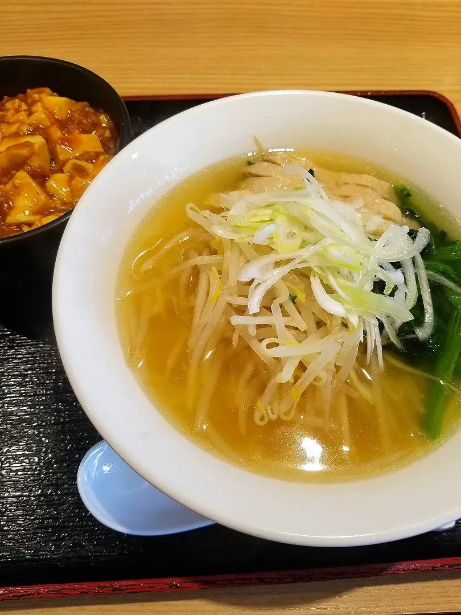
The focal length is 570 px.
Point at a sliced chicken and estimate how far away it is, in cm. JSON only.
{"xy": [369, 201], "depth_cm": 28.4}
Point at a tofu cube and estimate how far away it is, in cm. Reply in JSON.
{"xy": [25, 199], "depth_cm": 27.5}
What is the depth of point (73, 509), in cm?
24.8
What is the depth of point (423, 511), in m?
0.197
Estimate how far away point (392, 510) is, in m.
0.198
